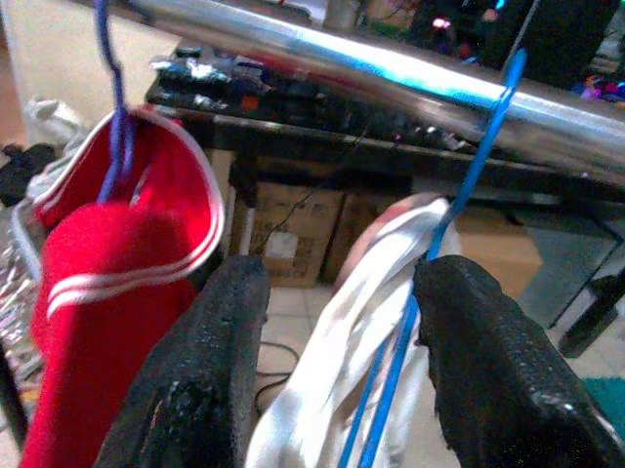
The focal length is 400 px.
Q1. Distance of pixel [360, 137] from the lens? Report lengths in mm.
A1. approx. 779 millimetres

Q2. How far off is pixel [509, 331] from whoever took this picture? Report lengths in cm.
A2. approx. 6.7 centimetres

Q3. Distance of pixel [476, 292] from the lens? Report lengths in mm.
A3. approx. 78 millimetres

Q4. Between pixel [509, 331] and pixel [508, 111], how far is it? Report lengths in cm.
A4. approx. 10.3 centimetres

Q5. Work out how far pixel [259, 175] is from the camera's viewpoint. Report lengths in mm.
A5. approx. 1094 millimetres

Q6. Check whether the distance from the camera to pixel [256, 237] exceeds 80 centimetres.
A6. yep

